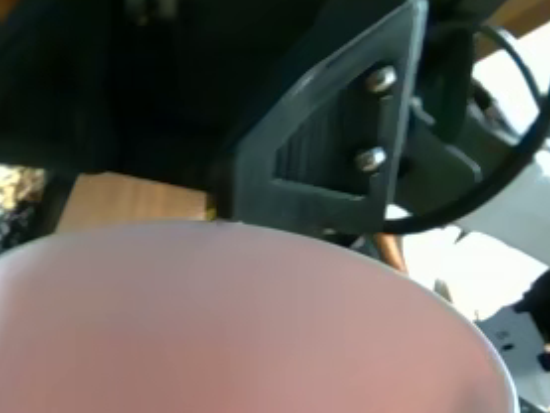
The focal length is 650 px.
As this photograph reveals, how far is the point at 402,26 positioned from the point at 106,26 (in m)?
0.093

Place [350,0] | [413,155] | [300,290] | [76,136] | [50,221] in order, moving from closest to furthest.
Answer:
[300,290]
[350,0]
[76,136]
[413,155]
[50,221]

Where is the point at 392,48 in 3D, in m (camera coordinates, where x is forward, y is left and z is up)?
(0.160, -0.028, 0.039)

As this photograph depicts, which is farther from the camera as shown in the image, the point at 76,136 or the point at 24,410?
the point at 76,136

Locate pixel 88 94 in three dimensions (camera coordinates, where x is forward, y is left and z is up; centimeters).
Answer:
(19.4, 5.8, 3.5)

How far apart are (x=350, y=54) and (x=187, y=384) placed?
8.1cm

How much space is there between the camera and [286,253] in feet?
0.392

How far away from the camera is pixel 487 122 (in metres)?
0.301

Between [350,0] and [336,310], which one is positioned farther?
[350,0]

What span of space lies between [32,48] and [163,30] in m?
0.051

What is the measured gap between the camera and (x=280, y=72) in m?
0.141

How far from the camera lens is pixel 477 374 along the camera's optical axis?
0.310 ft

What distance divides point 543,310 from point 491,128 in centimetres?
21.8

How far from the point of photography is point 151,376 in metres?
0.117

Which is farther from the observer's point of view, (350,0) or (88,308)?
(350,0)

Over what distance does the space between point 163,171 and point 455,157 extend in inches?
5.33

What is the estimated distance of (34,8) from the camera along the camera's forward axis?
0.560 ft

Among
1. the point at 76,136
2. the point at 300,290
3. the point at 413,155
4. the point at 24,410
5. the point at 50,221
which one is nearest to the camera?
the point at 24,410

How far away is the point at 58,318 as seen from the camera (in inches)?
4.14

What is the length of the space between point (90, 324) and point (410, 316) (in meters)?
0.054

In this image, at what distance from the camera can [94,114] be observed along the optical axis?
0.653ft

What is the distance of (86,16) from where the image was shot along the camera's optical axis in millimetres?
186

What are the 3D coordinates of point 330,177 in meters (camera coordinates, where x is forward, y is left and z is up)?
(0.171, -0.014, 0.008)
